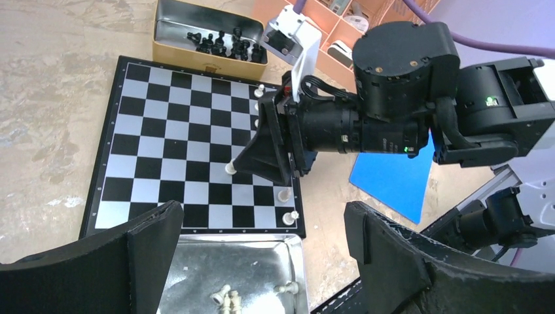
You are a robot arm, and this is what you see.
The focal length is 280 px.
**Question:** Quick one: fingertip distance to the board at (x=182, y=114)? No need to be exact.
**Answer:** 32 cm

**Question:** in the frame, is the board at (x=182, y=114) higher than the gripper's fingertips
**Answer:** yes

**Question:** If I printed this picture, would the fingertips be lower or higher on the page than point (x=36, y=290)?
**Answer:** higher

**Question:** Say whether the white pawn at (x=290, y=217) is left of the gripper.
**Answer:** no

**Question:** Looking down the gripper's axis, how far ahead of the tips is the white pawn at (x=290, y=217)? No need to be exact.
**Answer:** 13 cm

